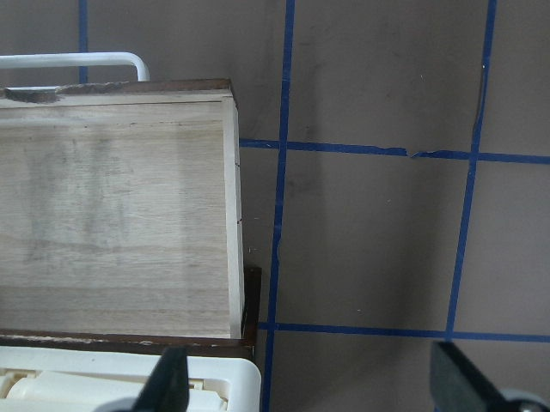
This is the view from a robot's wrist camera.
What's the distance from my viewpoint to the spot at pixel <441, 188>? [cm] about 49.6 cm
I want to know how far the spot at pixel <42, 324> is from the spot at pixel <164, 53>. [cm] about 32.2 cm
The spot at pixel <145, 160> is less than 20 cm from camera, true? no
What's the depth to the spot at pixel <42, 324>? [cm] about 38.7 cm
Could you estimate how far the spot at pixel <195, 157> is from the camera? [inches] about 14.5 in
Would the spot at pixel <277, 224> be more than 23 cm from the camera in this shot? yes
